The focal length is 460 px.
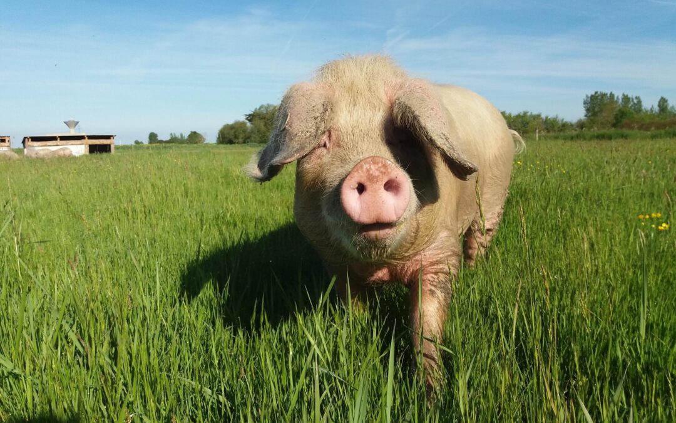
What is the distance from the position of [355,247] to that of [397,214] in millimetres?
364

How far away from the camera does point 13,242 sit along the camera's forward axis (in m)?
3.37

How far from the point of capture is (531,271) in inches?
108

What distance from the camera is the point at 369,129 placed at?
227 cm

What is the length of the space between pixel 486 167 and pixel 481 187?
268 millimetres

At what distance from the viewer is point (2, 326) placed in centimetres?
226

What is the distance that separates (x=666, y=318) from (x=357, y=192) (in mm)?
1480

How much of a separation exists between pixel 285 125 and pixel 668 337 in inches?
72.5

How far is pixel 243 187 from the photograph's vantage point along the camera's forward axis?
726cm

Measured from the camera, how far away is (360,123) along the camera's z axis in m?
2.29

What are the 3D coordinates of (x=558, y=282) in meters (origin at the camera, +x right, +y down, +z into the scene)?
(1.11, 0.36, 2.35)

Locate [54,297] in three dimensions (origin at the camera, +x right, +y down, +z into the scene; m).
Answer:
(-1.52, 0.46, 2.49)

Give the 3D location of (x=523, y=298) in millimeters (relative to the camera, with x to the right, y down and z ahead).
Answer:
(860, 403, 2152)

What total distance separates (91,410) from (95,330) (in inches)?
25.7

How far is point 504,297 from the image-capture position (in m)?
2.30

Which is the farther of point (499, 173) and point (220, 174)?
point (220, 174)

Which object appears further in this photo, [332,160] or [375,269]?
[375,269]

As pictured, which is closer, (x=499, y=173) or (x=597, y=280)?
(x=597, y=280)

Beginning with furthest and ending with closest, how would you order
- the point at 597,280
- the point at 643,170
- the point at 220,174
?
the point at 220,174 > the point at 643,170 > the point at 597,280

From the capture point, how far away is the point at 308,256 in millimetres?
4238

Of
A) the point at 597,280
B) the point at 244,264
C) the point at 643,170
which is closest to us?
the point at 597,280

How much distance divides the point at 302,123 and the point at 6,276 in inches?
86.3

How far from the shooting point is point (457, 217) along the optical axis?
3074mm
